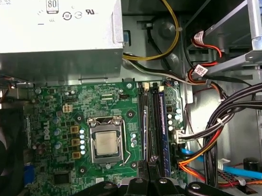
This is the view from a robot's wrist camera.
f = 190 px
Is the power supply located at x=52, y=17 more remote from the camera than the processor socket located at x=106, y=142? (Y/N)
N

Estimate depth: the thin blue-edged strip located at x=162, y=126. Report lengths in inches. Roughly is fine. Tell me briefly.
Around 10 in.

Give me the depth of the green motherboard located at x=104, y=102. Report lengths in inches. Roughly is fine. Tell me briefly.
I'd estimate 11 in.

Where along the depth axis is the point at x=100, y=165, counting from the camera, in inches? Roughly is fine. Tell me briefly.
Its depth is about 11 in.

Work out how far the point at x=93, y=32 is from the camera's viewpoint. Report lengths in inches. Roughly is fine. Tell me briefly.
The depth is 6 in.

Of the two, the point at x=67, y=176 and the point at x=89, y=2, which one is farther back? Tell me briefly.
The point at x=67, y=176 is the farther one.

